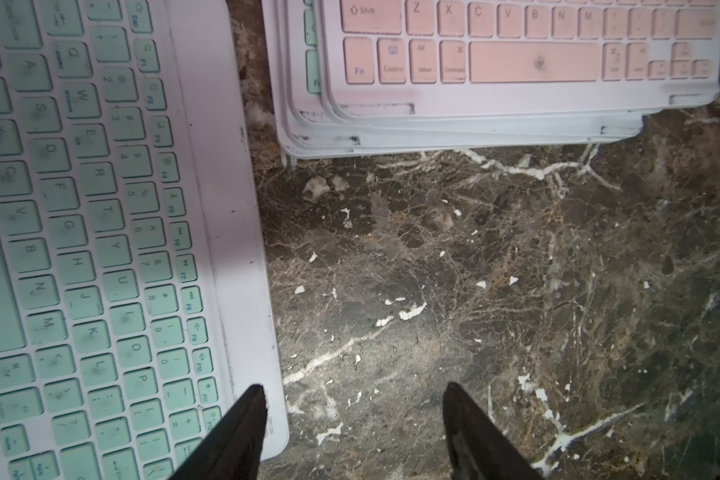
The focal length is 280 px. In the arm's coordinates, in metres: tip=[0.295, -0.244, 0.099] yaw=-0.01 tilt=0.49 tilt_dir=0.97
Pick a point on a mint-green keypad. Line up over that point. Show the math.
Mint-green keypad: at (75, 266)
Spot straight below the gripper: (315, 317)
Gap right in the image ~ -0.119 m
Gap up in the image ~ 0.037 m
Image right, in the arm's axes = (cos(yaw), sin(yaw)) = (cos(-0.01), sin(-0.01)) = (1.000, -0.010)
Image up, in the arm's axes = (-sin(yaw), cos(yaw)) = (0.010, 1.000)
Move = gap right * image right + gap up * image up = -0.119 * (1.000, -0.010) + 0.037 * (0.010, 1.000) = (-0.119, 0.038) m
Goal = tip + move = (0.295, -0.244) + (-0.119, 0.038) = (0.176, -0.206) m
Distance to move = sqrt((-0.119)**2 + 0.038**2) = 0.125 m
Lined up already (within 0.02 m)? 0.125 >= 0.02, so no
